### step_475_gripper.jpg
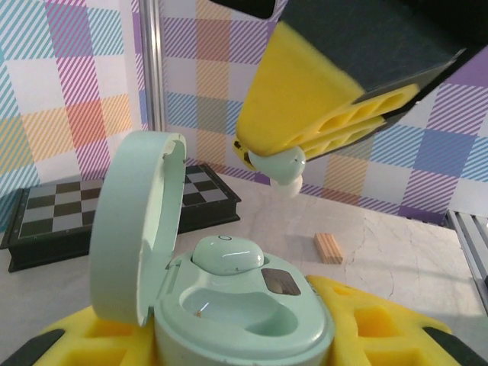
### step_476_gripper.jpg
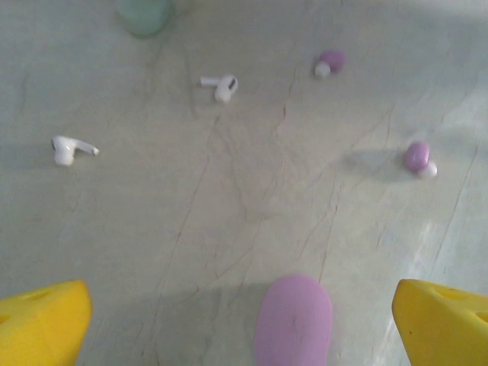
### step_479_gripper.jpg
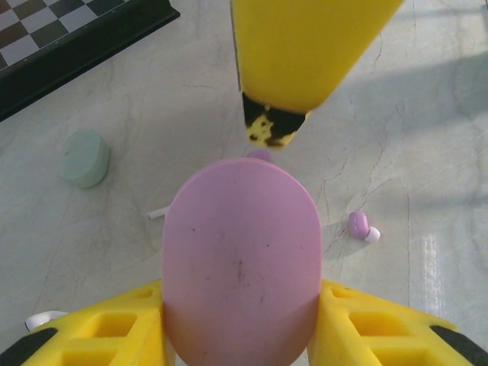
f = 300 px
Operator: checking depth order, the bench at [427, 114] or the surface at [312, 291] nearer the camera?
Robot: From the camera's viewpoint, the closer of the bench at [427, 114] and the surface at [312, 291] is the surface at [312, 291].
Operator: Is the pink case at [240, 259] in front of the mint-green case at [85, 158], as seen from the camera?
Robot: yes
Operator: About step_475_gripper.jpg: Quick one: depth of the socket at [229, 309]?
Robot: By my estimate, the socket at [229, 309] is 6.5 cm from the camera.
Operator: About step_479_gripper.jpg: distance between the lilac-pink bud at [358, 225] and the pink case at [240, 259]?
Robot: Between the lilac-pink bud at [358, 225] and the pink case at [240, 259], the distance is 18.9 cm.
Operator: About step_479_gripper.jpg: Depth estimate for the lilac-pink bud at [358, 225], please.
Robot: The distance from the camera to the lilac-pink bud at [358, 225] is 23.2 cm.
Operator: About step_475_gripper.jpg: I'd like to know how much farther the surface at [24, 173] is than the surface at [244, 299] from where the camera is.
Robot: Depth-wise, the surface at [24, 173] exceeds the surface at [244, 299] by 46.9 cm.
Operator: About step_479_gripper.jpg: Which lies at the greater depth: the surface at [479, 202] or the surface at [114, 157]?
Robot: Ranking the surface at [479, 202] and the surface at [114, 157] by depth, the farther comes out as the surface at [114, 157].
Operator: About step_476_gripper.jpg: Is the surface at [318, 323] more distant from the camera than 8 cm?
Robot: yes
